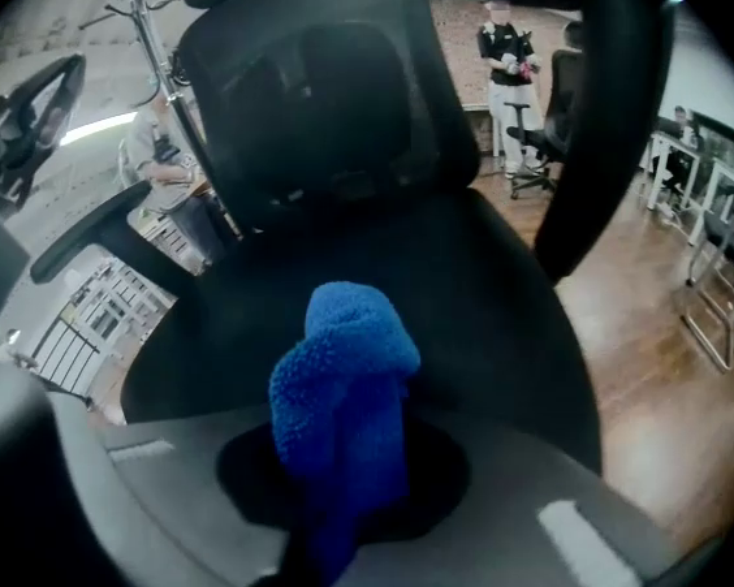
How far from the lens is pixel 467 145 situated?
230 mm

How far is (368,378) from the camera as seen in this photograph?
6.5 cm

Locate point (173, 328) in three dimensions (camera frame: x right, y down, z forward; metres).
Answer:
(-0.306, 0.057, 0.227)

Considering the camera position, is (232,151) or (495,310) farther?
(232,151)

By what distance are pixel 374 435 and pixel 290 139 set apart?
356 millimetres

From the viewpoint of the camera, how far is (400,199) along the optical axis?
31.8 centimetres

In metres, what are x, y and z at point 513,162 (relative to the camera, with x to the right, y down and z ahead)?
(1.440, -1.254, 1.477)

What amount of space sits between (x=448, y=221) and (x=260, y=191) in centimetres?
33.5

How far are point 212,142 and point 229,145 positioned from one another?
0.141ft

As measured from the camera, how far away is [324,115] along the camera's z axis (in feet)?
0.704

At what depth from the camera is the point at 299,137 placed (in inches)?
9.41

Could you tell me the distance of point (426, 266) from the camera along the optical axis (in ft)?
0.612

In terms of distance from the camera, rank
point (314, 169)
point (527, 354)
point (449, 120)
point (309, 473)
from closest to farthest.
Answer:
point (309, 473), point (527, 354), point (449, 120), point (314, 169)

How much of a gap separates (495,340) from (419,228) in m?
0.163

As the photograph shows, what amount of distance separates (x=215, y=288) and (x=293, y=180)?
0.232m

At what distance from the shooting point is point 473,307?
0.462ft

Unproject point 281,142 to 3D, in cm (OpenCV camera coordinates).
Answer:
(-12.7, -23.5, 24.2)

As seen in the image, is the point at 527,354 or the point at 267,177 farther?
the point at 267,177

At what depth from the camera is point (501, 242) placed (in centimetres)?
17.5

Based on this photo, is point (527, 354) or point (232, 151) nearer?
point (527, 354)

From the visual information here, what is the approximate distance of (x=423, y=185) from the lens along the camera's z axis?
0.967ft

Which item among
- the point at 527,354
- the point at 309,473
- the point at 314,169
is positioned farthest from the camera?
the point at 314,169

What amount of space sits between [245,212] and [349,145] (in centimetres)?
26.5
